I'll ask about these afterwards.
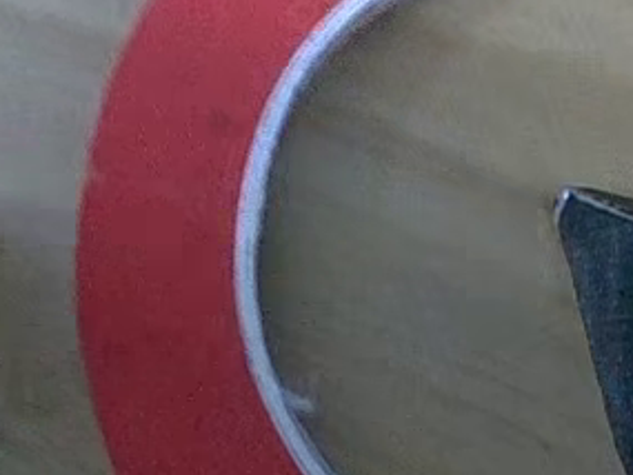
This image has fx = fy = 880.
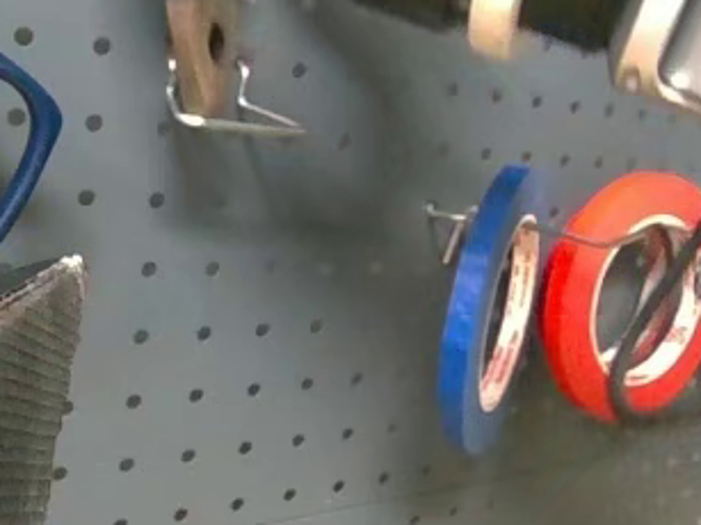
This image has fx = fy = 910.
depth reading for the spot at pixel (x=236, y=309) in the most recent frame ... 13.2 in
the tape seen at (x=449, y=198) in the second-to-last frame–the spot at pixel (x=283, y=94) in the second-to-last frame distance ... 1.0 in
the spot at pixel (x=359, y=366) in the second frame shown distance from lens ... 14.9 in
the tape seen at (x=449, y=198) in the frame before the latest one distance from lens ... 4.3 in
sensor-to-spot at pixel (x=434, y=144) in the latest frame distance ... 14.4 in
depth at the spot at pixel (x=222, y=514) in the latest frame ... 14.5 in
